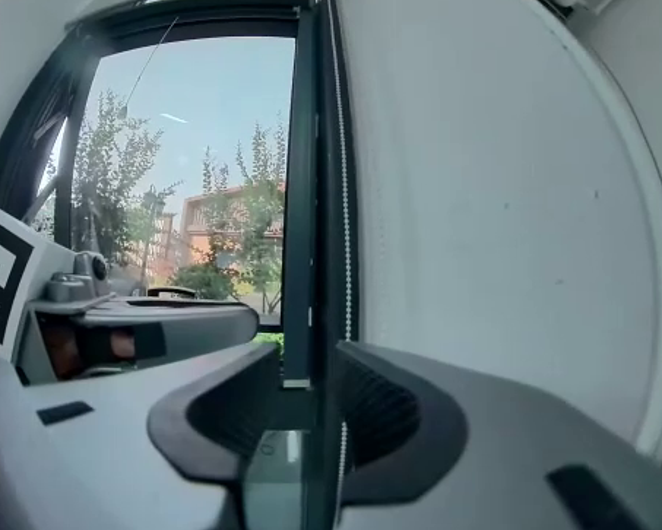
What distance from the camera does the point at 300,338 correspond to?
0.870 ft

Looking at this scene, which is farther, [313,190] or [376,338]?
[313,190]

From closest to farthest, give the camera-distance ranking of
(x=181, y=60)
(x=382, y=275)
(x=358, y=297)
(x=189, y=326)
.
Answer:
(x=189, y=326) → (x=382, y=275) → (x=358, y=297) → (x=181, y=60)

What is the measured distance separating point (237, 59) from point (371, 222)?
1.883 ft

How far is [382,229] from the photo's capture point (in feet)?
0.651

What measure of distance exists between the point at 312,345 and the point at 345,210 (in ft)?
0.556

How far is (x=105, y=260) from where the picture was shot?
40.4cm

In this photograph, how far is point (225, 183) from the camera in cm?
43.7

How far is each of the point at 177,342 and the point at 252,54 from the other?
657mm

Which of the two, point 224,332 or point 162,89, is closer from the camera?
point 224,332

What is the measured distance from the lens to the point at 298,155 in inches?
11.15

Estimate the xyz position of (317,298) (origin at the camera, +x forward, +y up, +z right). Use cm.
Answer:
(27.9, -4.3, -1.6)

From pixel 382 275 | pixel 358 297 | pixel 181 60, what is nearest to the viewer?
pixel 382 275

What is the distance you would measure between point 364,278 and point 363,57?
0.275m

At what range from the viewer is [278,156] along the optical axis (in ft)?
1.479

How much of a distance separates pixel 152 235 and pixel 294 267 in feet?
1.329

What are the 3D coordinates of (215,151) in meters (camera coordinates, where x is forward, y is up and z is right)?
(0.419, 0.256, -0.262)

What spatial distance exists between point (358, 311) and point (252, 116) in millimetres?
484

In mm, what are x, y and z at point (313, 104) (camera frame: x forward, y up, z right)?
(296, 255, -24)

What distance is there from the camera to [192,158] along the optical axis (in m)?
0.411

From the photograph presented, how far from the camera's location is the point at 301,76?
11.62 inches

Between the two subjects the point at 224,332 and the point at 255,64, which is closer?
the point at 224,332

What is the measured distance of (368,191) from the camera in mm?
223
